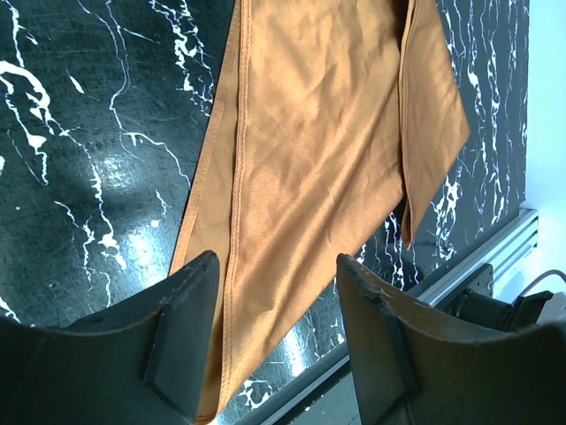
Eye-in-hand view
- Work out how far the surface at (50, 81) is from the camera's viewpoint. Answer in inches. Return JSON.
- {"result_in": 7.5}
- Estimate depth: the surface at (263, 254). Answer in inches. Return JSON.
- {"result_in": 11.5}
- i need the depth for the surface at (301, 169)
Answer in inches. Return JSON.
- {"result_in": 12.0}
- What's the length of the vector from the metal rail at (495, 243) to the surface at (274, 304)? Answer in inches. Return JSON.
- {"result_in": 18.3}
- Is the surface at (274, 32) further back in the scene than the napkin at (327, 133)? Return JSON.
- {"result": false}
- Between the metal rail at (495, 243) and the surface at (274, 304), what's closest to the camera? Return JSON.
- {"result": "surface at (274, 304)"}
